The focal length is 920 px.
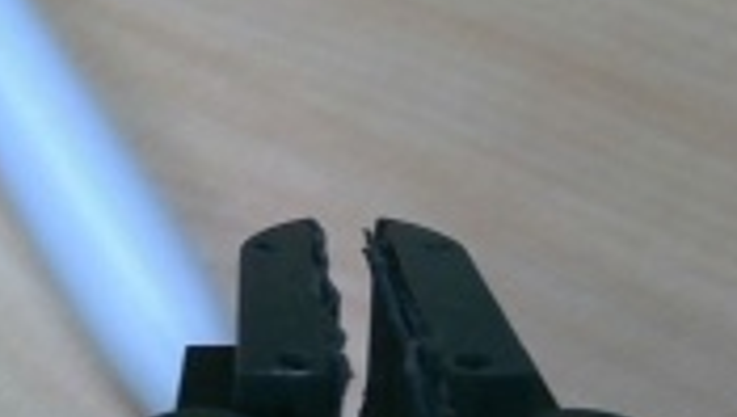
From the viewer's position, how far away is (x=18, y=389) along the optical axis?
0.157 m

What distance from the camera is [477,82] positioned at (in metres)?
0.188

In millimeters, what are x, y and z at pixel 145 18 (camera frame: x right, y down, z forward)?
(-49, -42, 198)

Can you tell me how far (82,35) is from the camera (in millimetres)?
196

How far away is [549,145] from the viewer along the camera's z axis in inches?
7.09

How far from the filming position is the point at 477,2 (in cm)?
19.8

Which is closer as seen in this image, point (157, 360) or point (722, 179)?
point (157, 360)

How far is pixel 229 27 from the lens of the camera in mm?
196

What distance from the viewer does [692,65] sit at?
0.189m

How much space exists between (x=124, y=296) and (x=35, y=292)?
2.3 centimetres

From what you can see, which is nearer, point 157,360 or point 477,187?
point 157,360

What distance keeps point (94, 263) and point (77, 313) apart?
12mm

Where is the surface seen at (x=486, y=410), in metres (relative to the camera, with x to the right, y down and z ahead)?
(0.009, 0.016, 0.075)

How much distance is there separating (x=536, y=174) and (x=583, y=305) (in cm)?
2.7

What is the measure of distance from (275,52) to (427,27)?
0.105 ft

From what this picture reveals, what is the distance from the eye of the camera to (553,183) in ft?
0.578

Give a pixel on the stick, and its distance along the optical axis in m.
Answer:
(10, 90), 0.171 m
